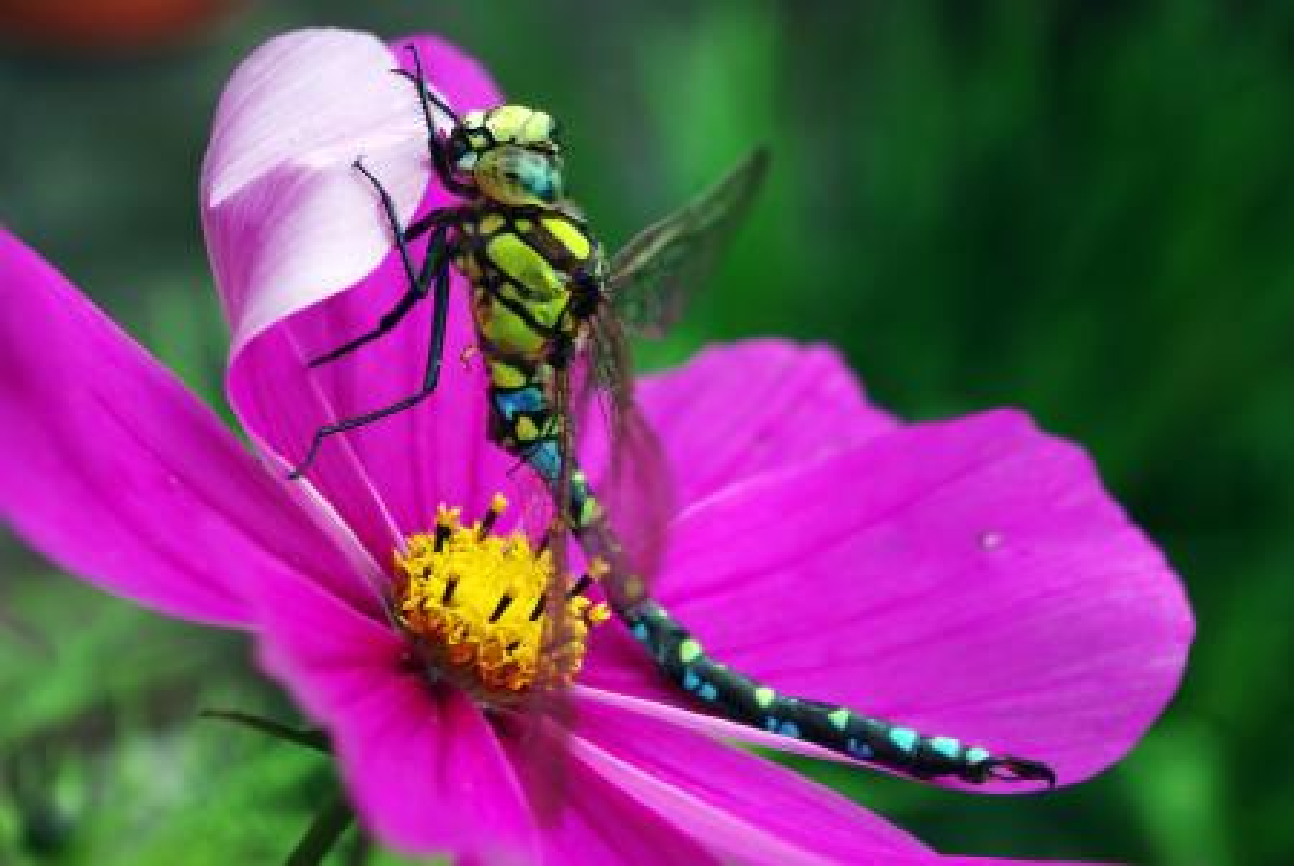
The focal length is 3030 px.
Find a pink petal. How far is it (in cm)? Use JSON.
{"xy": [944, 591], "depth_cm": 21.4}
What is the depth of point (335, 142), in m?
0.18
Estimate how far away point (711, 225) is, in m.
0.22
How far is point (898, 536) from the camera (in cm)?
21.8
